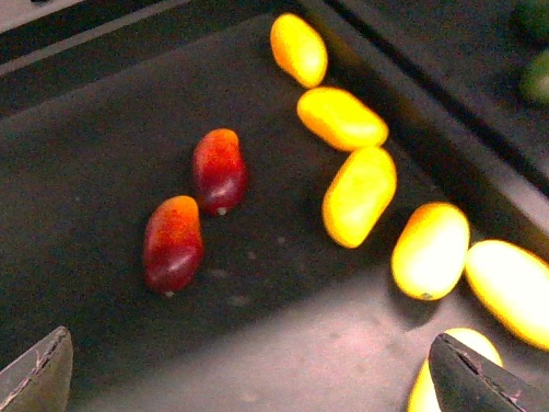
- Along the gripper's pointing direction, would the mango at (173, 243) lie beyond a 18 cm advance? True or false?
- True
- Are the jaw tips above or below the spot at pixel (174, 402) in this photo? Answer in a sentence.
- The jaw tips appear above the spot at pixel (174, 402) in the photo.
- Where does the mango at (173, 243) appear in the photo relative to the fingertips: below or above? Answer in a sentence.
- In the photo, the mango at (173, 243) is above the fingertips.
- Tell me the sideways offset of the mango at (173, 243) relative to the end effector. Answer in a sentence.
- To line the gripper up with the mango at (173, 243), it needs to move 53 mm to the left.
